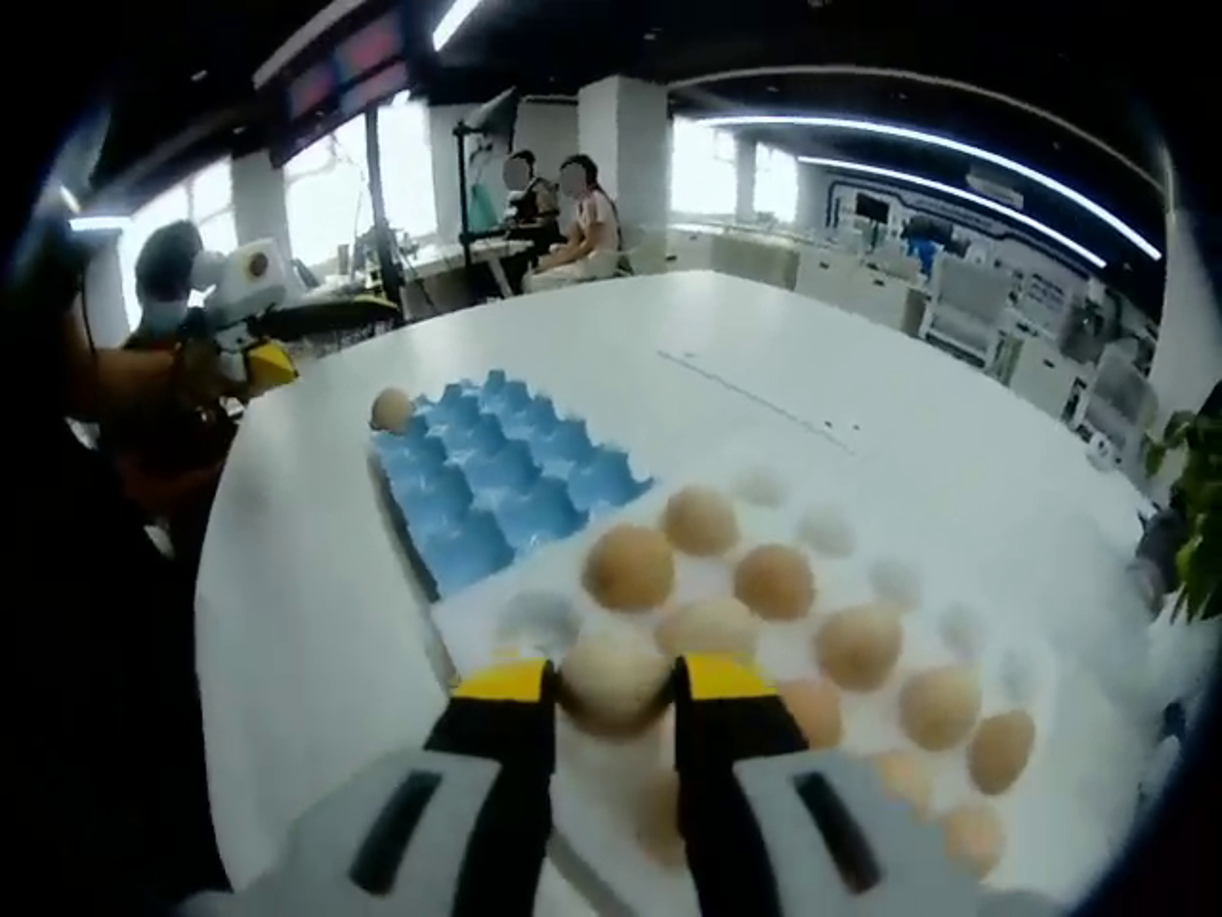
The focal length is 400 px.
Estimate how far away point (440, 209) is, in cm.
327.9
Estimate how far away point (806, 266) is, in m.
2.155
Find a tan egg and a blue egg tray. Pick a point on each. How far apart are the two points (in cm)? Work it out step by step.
Tan egg: pixel (631, 564), depth ≈ 17.0 cm
Blue egg tray: pixel (493, 476), depth ≈ 25.8 cm
Difference in the image plane ≈ 9.5 cm
Depth difference = 25.8 − 17.0 = 8.8 cm
Total distance = √(difference in the image plane² + depth difference²) = √(9.5² + 8.8²) = 12.9 cm
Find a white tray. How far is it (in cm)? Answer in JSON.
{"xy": [600, 774], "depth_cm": 11.3}
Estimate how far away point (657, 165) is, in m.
3.491
